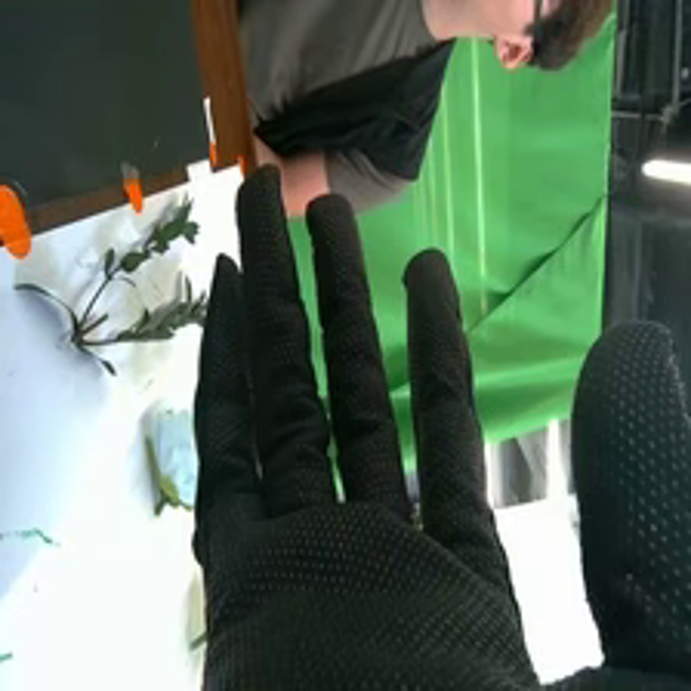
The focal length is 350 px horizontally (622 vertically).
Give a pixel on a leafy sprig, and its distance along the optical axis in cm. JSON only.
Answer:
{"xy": [134, 260], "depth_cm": 22.4}

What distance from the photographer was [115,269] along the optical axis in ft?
0.69

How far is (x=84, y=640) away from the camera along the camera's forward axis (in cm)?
17.0

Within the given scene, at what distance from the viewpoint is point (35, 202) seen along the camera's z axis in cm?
16.4

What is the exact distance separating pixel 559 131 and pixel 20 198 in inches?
67.18

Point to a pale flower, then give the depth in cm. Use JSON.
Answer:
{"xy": [174, 451], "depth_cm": 21.3}

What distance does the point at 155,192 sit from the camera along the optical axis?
0.25 meters

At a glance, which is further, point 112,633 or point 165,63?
point 165,63

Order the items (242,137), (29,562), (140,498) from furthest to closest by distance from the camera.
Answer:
(242,137) > (140,498) > (29,562)

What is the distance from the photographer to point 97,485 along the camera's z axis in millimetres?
184

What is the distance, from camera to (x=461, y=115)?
4.586ft

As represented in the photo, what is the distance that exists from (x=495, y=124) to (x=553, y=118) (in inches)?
9.61

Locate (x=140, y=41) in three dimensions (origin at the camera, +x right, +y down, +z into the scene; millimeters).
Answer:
(-150, -122, 248)

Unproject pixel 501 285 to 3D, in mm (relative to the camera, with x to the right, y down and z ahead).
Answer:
(684, -146, 1560)

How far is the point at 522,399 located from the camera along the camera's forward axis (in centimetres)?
164.0

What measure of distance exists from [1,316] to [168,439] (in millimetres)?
86

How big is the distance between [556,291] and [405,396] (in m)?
0.75

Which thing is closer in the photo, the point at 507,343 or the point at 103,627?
the point at 103,627

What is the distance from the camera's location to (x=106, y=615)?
0.597ft
